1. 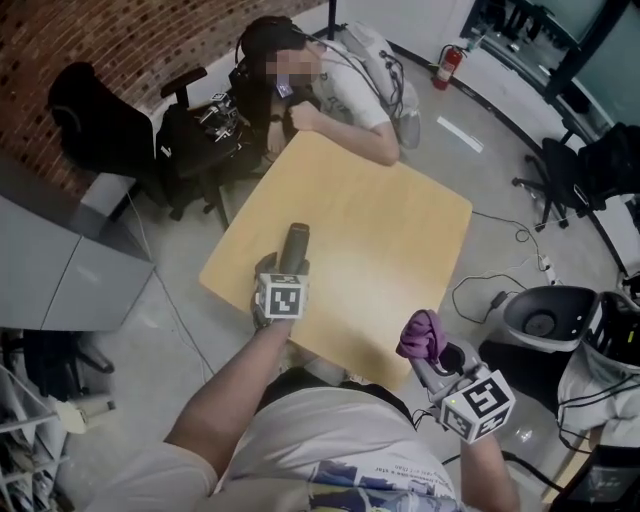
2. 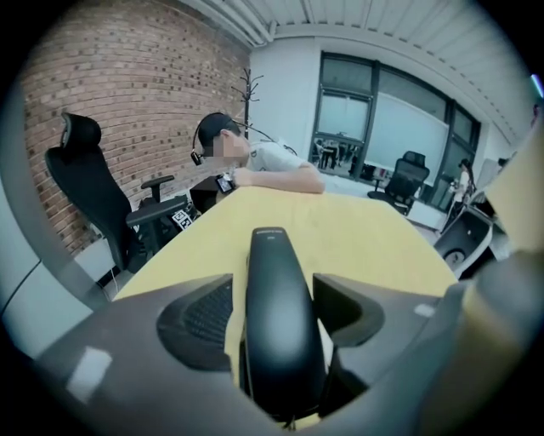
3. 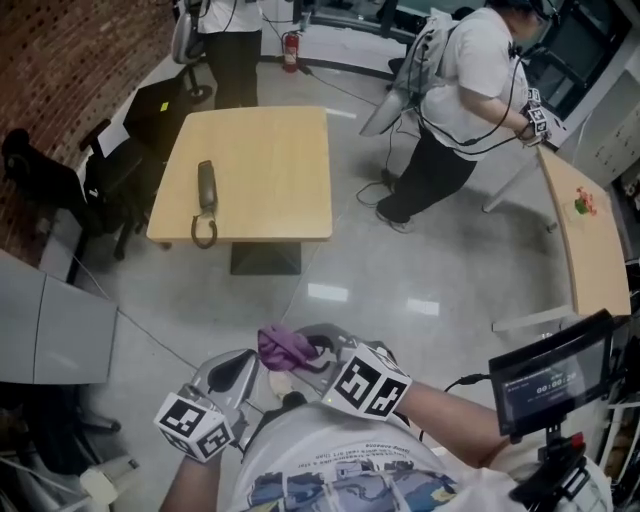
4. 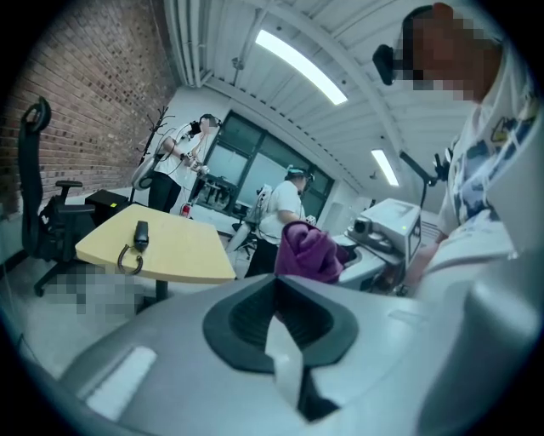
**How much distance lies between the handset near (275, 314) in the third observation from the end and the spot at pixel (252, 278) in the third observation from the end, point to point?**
roughly 3.5 cm

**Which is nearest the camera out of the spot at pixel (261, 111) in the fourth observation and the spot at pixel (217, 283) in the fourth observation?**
the spot at pixel (217, 283) in the fourth observation

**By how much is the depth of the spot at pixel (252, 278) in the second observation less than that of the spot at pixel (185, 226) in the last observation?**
59.0 cm

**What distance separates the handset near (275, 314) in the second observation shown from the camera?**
roughly 6.7 cm

